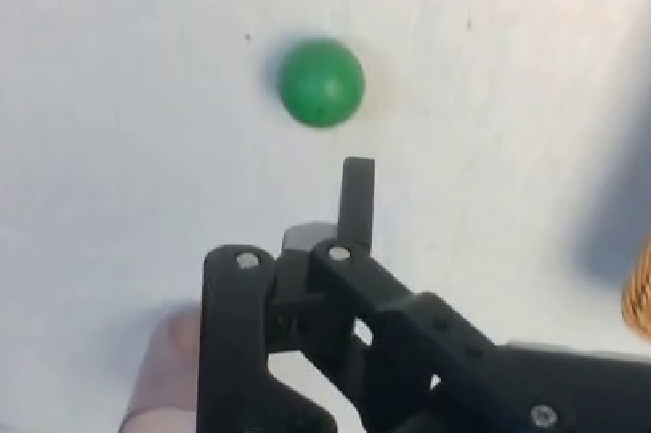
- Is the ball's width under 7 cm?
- yes
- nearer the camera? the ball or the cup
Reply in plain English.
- Of the ball and the cup, the camera is closer to the ball.
